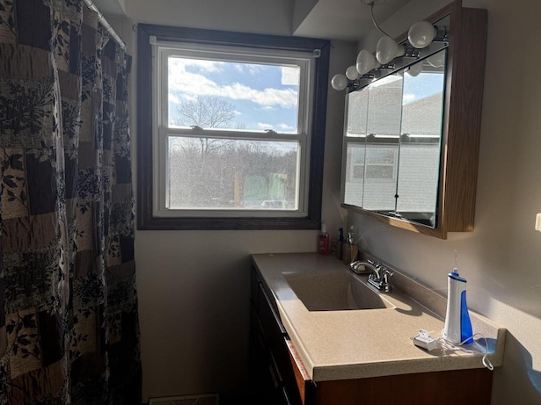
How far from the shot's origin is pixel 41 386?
0.95 meters

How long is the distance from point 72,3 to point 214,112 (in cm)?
98

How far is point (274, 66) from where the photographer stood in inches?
84.4

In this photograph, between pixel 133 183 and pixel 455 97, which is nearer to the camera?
pixel 455 97

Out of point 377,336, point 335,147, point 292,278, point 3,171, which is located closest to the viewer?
point 3,171

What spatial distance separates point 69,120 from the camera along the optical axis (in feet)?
3.76

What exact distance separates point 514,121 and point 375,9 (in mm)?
911

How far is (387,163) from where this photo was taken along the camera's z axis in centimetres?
162

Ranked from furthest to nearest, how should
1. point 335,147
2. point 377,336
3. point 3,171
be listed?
point 335,147 > point 377,336 > point 3,171

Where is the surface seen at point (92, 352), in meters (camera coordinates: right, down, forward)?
(-0.69, 0.58, 1.43)

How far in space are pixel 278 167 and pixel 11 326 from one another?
1.55m

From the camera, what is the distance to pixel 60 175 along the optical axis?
1.03 meters

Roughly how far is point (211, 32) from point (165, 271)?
4.43ft

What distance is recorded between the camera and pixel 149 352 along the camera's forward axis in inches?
85.2

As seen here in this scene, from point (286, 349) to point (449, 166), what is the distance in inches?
32.6

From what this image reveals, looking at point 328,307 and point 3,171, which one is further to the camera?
point 328,307

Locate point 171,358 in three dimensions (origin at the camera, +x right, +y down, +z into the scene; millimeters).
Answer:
(-583, 926, 2189)

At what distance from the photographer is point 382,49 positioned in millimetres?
1441

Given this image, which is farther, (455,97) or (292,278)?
(292,278)

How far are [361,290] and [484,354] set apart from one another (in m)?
0.67

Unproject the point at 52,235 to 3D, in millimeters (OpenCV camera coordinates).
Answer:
(-561, 84, 949)

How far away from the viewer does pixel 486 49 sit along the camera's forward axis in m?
1.18

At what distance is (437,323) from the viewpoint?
1.28m
